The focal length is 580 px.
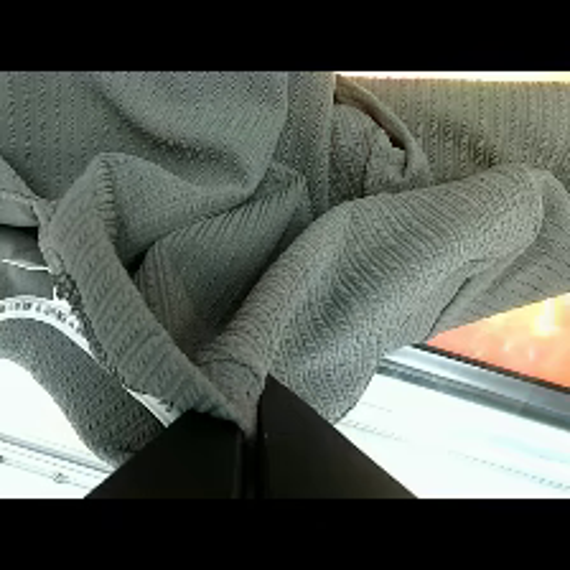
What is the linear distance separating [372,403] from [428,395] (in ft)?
0.113

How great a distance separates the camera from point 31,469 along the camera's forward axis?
432 mm

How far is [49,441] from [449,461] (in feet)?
0.902

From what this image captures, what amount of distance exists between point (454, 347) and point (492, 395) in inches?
1.57

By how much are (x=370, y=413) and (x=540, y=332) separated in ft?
0.362

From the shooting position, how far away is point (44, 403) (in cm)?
40.6

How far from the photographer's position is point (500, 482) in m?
0.374

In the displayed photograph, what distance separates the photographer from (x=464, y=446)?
1.212 ft

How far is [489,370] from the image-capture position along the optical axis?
34.9cm

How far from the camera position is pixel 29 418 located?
41.4 centimetres

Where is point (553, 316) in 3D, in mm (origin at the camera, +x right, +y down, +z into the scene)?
(172, 0, 328)

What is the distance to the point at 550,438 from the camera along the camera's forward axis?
0.358m

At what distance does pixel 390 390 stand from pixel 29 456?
0.864 feet

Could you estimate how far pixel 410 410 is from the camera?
366 mm

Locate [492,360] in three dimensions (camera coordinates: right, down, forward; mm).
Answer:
(145, 26, 346)

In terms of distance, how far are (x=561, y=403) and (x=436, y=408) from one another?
7.1 cm

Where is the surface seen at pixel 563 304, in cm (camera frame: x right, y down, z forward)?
(17.5, -0.7, 32.4)

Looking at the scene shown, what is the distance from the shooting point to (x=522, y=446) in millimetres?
363
